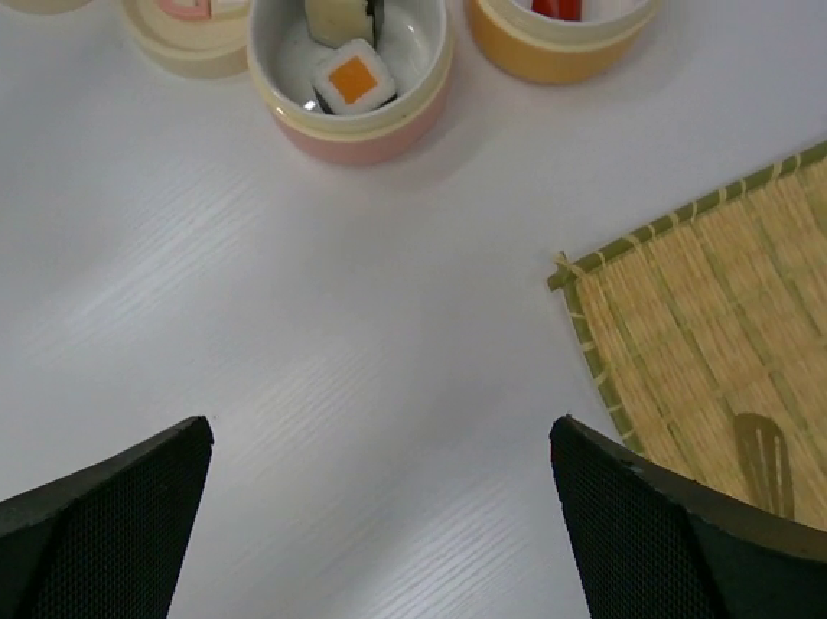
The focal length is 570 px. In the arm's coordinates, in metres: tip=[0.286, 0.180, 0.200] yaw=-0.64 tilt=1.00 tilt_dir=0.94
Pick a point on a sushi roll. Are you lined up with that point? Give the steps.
Sushi roll: at (354, 82)
Spot straight below the gripper: (384, 426)
Error right in the picture ≈ -0.019 m
Error up in the picture ≈ 0.193 m
Picture right, in the arm's axes = (cos(yaw), sin(yaw)) = (cos(-0.64), sin(-0.64)) = (0.802, -0.597)
Picture up, in the arm's axes = (-sin(yaw), cos(yaw)) = (0.597, 0.802)
Move = error right × picture right + error up × picture up = -0.019 × (0.802, -0.597) + 0.193 × (0.597, 0.802) = (0.100, 0.166) m
Target = tip + move = (0.286, 0.180) + (0.100, 0.166) = (0.386, 0.346) m
Length of the move = √(0.100² + 0.166²) = 0.194 m
Lined up (within 0.02 m)? 0.194 ≥ 0.02, so no
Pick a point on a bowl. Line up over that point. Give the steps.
Bowl: at (540, 49)
Spot straight below the gripper: (384, 426)
Error right in the picture ≈ 0.085 m
Error up in the picture ≈ 0.209 m
Picture right, in the arm's axes = (cos(yaw), sin(yaw)) = (cos(-0.64), sin(-0.64)) = (0.802, -0.597)
Picture up, in the arm's axes = (-sin(yaw), cos(yaw)) = (0.597, 0.802)
Move = error right × picture right + error up × picture up = 0.085 × (0.802, -0.597) + 0.209 × (0.597, 0.802) = (0.193, 0.117) m
Target = tip + move = (0.286, 0.180) + (0.193, 0.117) = (0.479, 0.297) m
Length of the move = √(0.193² + 0.117²) = 0.226 m
Lined up before the move (within 0.02 m)? 0.226 ≥ 0.02, so no
